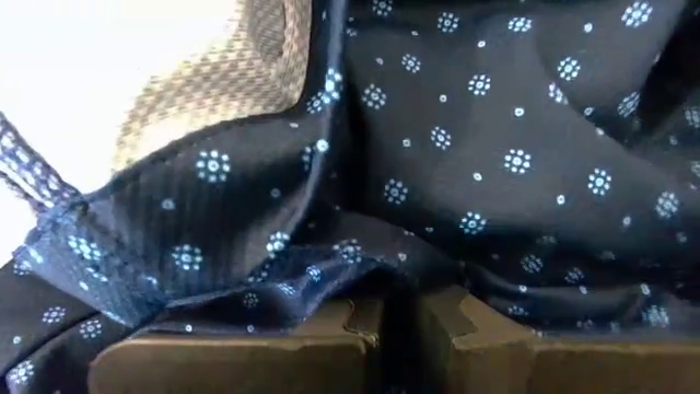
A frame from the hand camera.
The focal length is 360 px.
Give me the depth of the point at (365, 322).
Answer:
It's roughly 6.1 cm from the lens.
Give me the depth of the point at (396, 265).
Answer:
It's roughly 7.9 cm from the lens.
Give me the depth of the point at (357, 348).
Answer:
It's roughly 3.5 cm from the lens.
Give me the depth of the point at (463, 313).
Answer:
It's roughly 6.4 cm from the lens.
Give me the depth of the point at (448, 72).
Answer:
It's roughly 11.3 cm from the lens.
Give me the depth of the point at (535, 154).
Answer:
It's roughly 10.5 cm from the lens.
